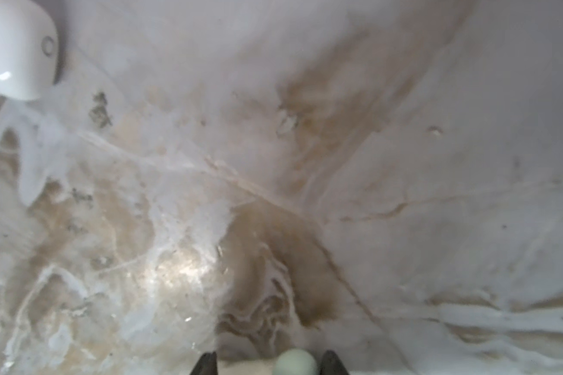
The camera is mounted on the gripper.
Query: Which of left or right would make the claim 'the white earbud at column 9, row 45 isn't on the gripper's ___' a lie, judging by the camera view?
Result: left
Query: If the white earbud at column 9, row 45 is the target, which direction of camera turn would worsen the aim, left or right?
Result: right
